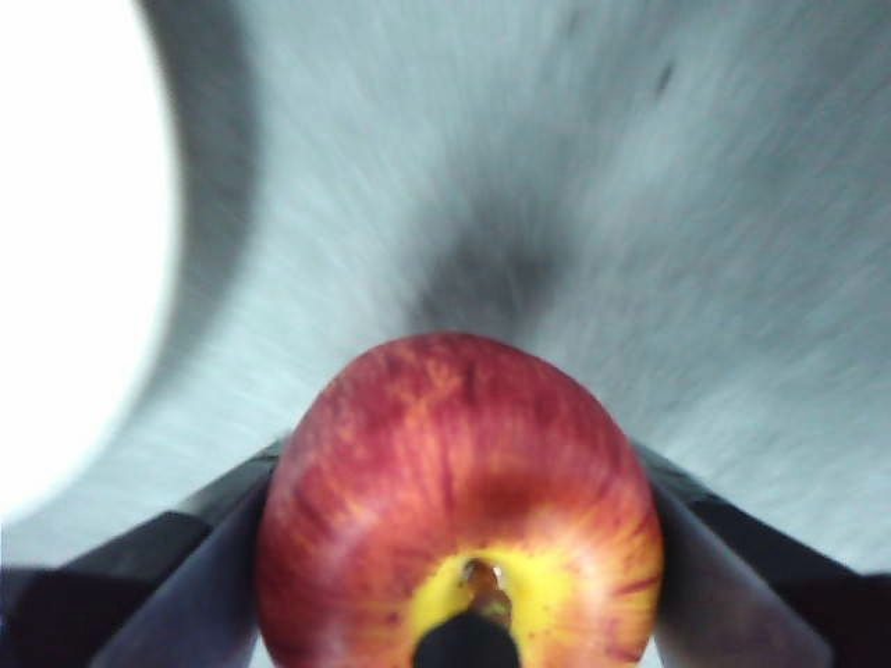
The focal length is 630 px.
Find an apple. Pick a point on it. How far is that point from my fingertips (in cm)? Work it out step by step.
Where the fingertips would meet: pixel (456, 453), depth ≈ 13.4 cm
Apple: pixel (453, 479), depth ≈ 8.5 cm
Ahead = object depth − fingertip depth = 8.5 − 13.4 = -4.9 cm
Right of the fingertips ≈ 0.0 cm
Down from the fingertips ≈ -0.6 cm
Distance = √(ahead² + right² + down²) = √((-4.9)² + 0.0² + (-0.6)²) = 4.9 cm
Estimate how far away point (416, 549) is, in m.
0.08
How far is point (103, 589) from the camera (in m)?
0.07
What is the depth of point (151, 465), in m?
0.18
